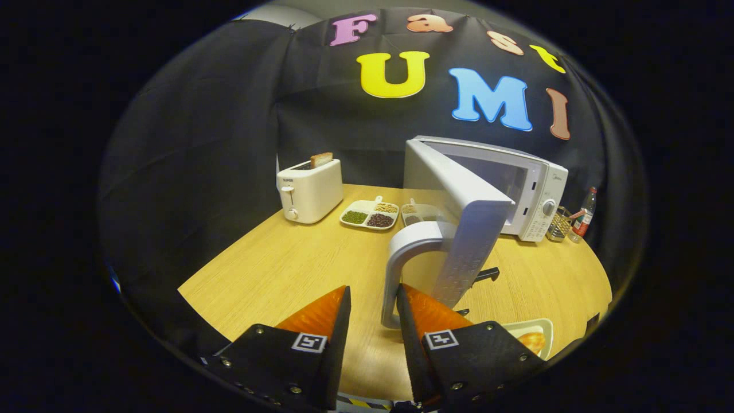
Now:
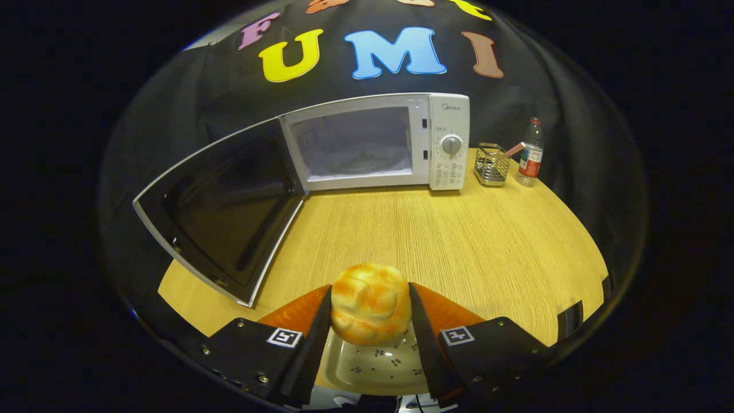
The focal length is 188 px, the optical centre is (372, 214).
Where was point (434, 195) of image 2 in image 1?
[519, 244]
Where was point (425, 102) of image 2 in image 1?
[539, 169]
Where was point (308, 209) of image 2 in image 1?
hidden
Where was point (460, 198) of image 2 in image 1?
[535, 249]
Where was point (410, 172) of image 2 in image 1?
[509, 223]
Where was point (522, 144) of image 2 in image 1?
[583, 210]
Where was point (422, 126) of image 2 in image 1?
[531, 187]
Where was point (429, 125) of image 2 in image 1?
[537, 188]
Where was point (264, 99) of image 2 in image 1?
[356, 110]
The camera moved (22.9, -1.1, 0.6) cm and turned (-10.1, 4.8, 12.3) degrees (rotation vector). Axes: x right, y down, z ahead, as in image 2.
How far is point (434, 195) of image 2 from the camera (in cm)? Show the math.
Same point in image 1: (519, 244)
Lens distortion: too large to triangulate
Estimated depth ≈ 39.5 cm
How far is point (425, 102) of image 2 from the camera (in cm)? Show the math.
Same point in image 1: (539, 169)
Lens distortion: too large to triangulate
Estimated depth ≈ 27.9 cm
